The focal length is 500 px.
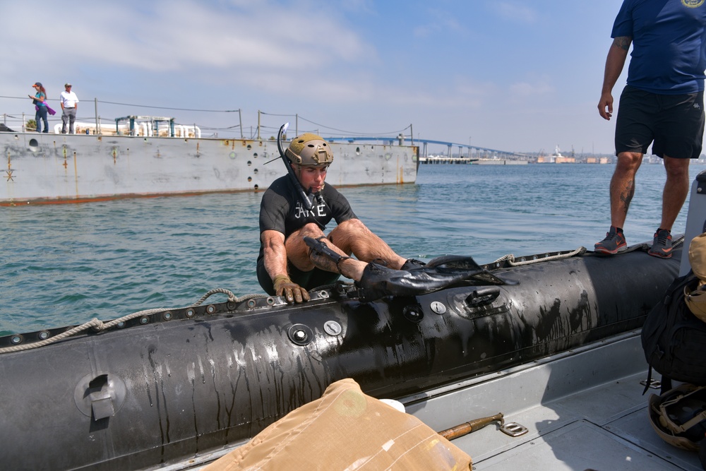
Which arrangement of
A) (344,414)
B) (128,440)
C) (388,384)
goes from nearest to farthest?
(344,414) → (128,440) → (388,384)

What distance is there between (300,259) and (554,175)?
66.6 meters

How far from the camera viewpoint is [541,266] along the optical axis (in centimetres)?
333

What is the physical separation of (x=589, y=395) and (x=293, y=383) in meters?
1.80

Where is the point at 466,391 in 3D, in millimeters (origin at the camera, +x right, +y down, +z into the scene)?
(580, 799, 2580)

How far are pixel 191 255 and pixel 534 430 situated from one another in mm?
7881

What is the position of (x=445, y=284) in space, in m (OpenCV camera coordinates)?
(0.45, 0.24, 2.44)

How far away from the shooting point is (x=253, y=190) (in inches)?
915

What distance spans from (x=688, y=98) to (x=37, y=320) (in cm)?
671

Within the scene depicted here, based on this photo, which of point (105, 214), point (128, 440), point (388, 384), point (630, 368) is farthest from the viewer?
point (105, 214)

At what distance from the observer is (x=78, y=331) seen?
7.06ft

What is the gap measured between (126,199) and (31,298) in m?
13.8

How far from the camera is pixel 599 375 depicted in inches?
121

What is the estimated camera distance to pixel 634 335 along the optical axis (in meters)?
3.22

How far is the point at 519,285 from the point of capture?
3.07 meters

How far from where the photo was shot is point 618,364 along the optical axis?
10.4ft

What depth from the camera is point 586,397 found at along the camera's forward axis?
2.91m

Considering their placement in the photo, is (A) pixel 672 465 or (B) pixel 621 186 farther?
(B) pixel 621 186

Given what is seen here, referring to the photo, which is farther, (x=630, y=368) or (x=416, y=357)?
(x=630, y=368)

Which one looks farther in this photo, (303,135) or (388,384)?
(303,135)

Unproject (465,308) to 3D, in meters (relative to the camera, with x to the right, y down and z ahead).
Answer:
(0.63, 0.40, 2.81)

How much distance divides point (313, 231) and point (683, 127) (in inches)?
107

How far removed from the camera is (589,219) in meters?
15.3
